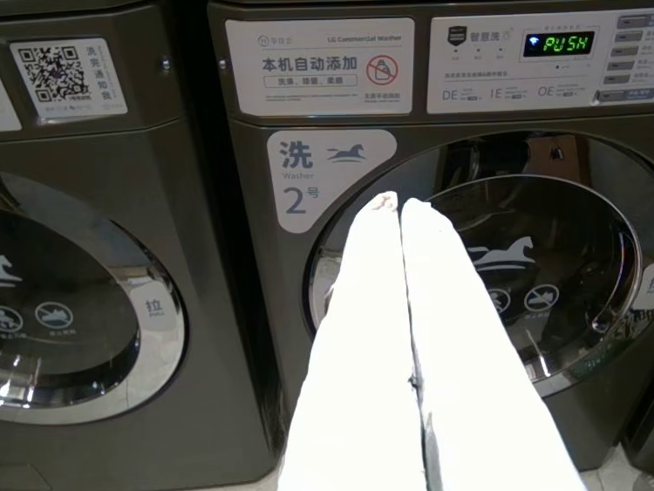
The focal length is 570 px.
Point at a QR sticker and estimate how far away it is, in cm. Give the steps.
Location: (69, 72)
Edge pixels: (25, 81), (117, 75)
Apparent size = √((117 − 25)² + (81 − 75)²) = 92 px
True size ≈ 9.8 cm
Depth = focal length × true size ÷ apparent size = 570 × 9.8 ÷ 92 = 60.7 cm
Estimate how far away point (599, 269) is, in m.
0.833
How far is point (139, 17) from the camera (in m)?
0.591
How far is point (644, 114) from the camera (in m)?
0.649
